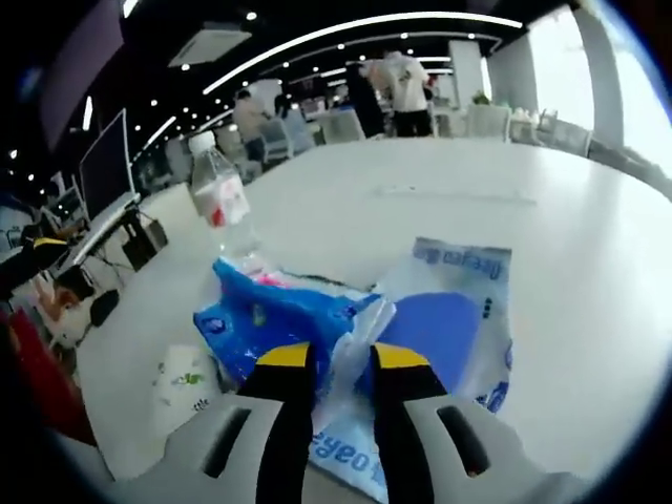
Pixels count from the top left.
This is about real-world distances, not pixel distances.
Q1. So how far is the point at (266, 147) from the point at (429, 350)? No need to be exact.
A1. 294 cm

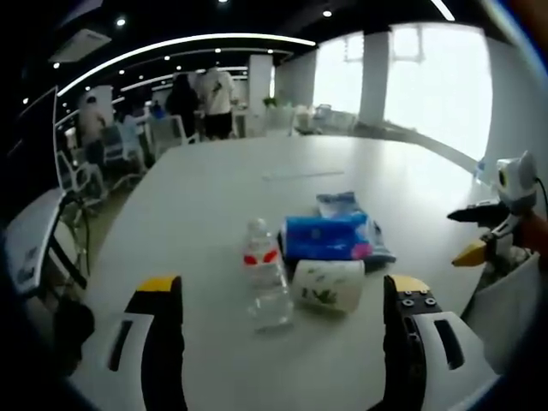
Q2. So how far is the point at (407, 140) from the point at (308, 167)? No need to be exact.
A2. 228 cm

